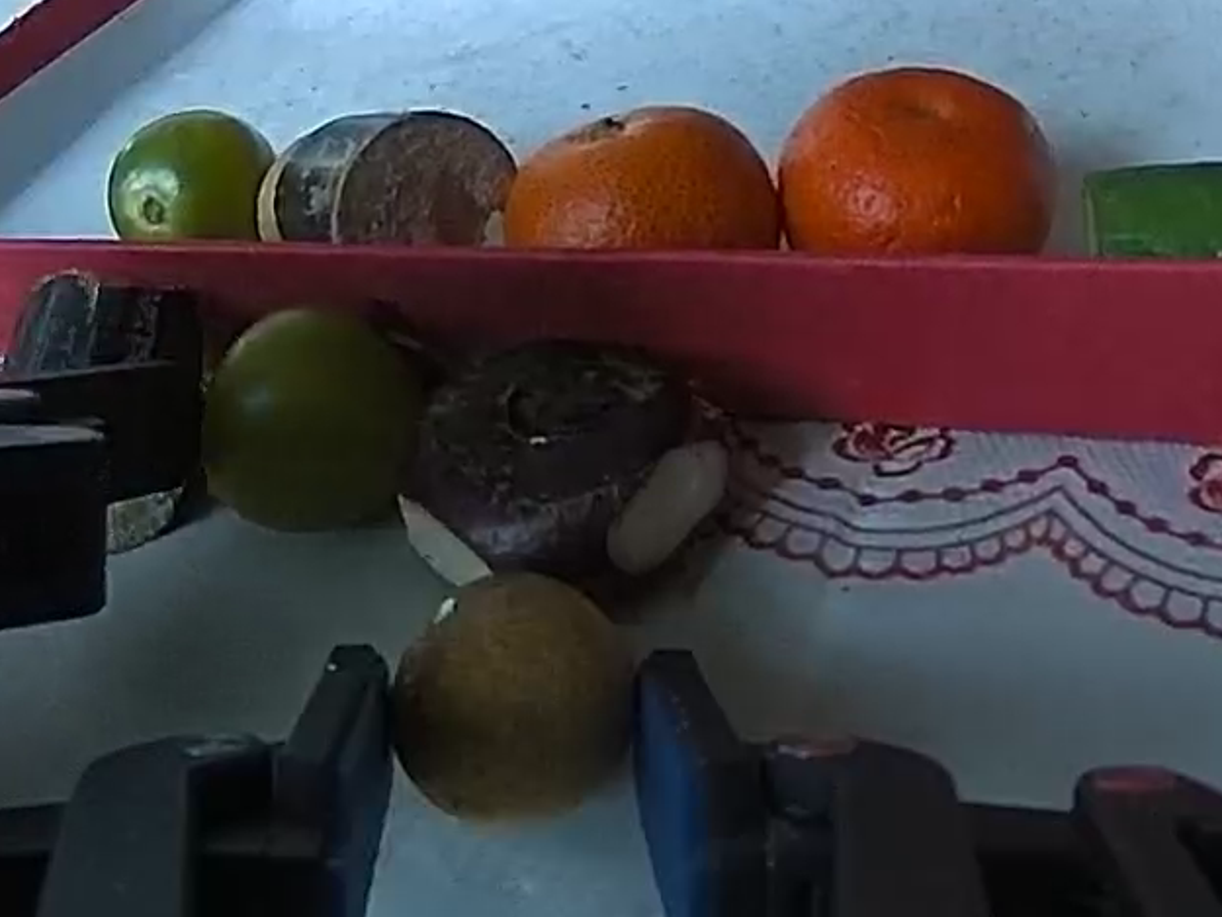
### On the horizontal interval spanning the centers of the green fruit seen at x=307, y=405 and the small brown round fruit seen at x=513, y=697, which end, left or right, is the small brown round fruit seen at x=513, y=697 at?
right

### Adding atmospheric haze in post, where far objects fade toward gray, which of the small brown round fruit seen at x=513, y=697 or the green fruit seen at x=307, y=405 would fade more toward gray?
the green fruit

